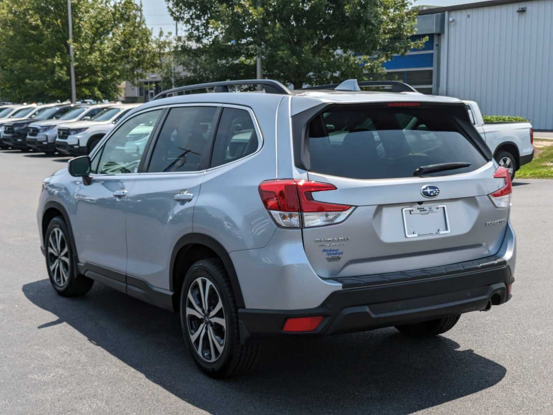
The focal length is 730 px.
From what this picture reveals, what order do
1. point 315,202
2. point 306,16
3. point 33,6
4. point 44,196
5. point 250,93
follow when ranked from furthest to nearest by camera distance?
point 33,6 > point 306,16 > point 44,196 > point 250,93 > point 315,202

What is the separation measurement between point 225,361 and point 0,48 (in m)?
37.9

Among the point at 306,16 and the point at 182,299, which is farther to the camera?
the point at 306,16

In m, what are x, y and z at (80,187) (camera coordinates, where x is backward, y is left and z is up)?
(-6.04, 1.61, 0.17)

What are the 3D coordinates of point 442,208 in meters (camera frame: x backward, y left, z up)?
(-4.21, -0.95, 0.00)

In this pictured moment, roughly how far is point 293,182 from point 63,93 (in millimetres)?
37713

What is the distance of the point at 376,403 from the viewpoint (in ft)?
13.4

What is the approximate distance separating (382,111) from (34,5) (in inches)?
1441

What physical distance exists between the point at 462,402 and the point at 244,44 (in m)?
21.4

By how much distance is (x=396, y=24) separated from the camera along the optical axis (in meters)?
25.0

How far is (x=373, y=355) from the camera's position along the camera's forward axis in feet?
16.1

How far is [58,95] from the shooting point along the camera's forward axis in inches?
1544

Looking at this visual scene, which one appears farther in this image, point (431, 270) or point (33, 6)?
point (33, 6)

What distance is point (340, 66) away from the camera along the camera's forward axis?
23719mm

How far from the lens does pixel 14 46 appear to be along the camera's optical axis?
3722 cm

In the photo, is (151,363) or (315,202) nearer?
(315,202)

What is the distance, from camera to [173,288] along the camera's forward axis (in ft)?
15.8

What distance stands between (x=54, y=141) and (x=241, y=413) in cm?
2176

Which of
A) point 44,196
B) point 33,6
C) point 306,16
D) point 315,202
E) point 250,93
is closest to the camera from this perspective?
point 315,202

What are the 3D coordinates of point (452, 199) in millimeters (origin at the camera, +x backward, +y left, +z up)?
(-4227, -1014, 48)

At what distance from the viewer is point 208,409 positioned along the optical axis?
4.03m

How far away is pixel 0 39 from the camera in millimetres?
38344

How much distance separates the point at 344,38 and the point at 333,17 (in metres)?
0.95
